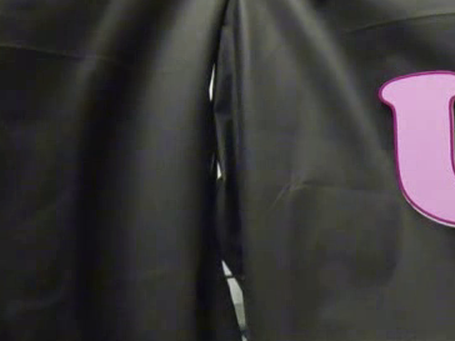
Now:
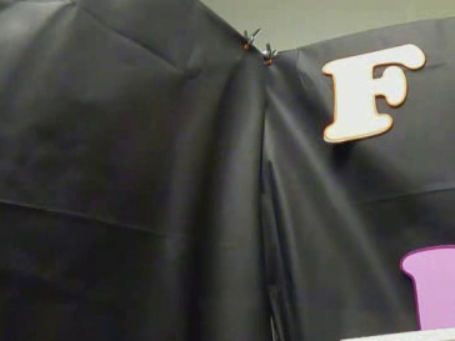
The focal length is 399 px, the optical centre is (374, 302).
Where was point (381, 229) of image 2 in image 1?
[361, 59]
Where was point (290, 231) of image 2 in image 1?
[248, 62]
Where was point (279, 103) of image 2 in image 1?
out of view
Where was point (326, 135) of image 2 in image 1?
out of view
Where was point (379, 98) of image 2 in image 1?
out of view
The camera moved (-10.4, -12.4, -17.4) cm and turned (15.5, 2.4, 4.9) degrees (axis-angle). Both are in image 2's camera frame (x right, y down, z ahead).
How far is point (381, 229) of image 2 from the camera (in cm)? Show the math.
In image 1: (361, 59)
Lens distortion: too large to triangulate
Estimated depth ~ 84.8 cm
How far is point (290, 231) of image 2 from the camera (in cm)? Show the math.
In image 1: (248, 62)
Lens distortion: too large to triangulate
Estimated depth ~ 83.9 cm
